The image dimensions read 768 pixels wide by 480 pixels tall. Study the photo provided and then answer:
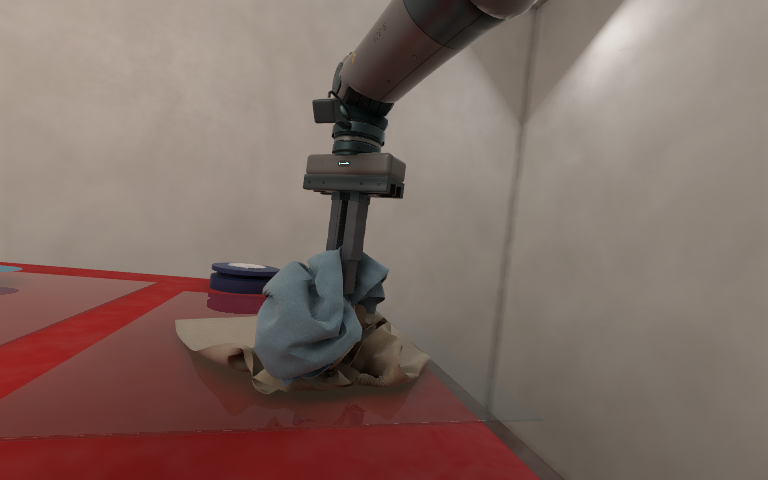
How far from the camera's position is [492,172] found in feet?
6.30

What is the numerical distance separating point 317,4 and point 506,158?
4.207 ft

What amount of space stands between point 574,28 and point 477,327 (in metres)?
1.65

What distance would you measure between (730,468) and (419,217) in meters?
1.39

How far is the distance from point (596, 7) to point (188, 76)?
1.90m

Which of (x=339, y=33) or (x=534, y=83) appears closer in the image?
(x=339, y=33)

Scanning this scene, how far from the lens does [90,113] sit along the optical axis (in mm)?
1379

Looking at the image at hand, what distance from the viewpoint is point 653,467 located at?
3.613 feet

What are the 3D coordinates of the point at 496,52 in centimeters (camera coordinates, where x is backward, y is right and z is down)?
(-190.7, 64.6, -107.7)

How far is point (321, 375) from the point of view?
1.304ft

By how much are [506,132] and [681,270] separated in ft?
3.77

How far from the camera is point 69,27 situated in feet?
4.43

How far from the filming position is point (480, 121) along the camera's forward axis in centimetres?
189.1

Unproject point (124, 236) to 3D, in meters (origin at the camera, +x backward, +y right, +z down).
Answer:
(-1.425, -1.114, -0.015)

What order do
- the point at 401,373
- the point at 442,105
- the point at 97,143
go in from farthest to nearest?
the point at 442,105, the point at 97,143, the point at 401,373

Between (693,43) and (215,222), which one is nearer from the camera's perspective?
(693,43)

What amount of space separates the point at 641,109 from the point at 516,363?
51.04 inches

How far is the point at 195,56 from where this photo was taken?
4.859ft

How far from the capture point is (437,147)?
182.1 centimetres

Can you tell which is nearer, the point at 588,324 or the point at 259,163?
the point at 588,324

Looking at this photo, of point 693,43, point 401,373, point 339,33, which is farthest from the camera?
point 339,33

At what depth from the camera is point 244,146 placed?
5.077 ft

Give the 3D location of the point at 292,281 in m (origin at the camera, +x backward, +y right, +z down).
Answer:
(-0.346, -0.095, 0.043)
